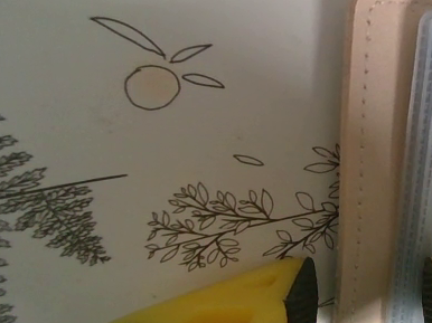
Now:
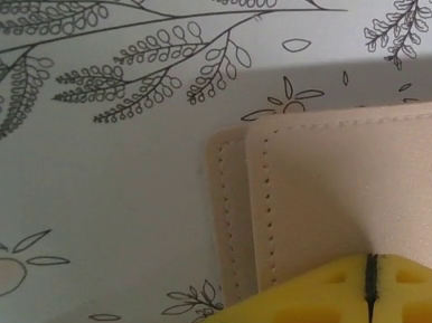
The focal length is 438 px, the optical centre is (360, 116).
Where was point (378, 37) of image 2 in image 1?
out of view
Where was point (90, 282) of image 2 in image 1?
[240, 116]
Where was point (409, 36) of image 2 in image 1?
out of view
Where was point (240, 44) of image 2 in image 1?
out of view
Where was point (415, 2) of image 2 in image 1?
out of view
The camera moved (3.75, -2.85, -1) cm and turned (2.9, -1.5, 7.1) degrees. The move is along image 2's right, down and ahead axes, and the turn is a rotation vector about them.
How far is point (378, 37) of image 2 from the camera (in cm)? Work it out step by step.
Same point in image 1: out of view, so can't triangulate
Depth ≈ 10.9 cm
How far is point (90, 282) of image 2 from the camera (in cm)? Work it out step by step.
Same point in image 1: (240, 116)
Lens distortion: too large to triangulate
Depth ≈ 9.1 cm
